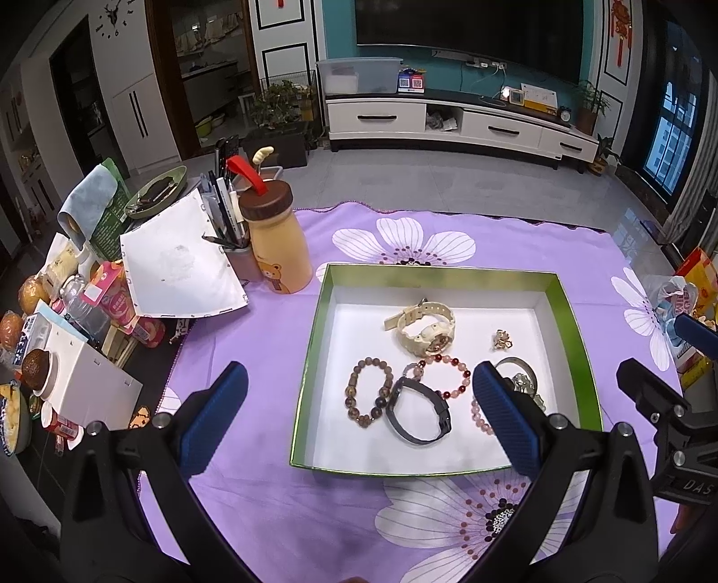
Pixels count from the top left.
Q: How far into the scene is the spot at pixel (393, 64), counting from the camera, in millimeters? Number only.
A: 1191
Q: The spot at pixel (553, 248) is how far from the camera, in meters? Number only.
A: 0.401
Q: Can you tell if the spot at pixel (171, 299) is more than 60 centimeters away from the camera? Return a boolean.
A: false
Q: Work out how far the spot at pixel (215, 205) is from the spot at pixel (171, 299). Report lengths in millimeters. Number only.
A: 143
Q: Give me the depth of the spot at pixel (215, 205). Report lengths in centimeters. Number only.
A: 33.3
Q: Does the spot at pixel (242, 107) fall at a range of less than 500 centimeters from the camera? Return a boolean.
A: true
